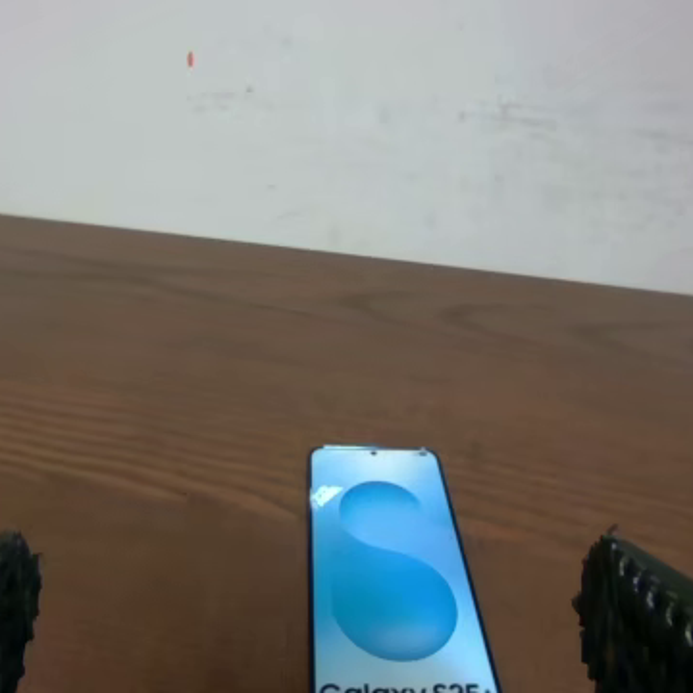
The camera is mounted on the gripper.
**Question:** What advance is still needed to bring the fingertips level with the phone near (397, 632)? Use cm.
**Answer:** 11.5 cm

**Question:** Align with the phone: left or right?
**Answer:** right

**Question:** Vertical offset of the phone w.r.t. gripper axis, gripper frame. Use cm.
**Answer:** 15.4 cm down

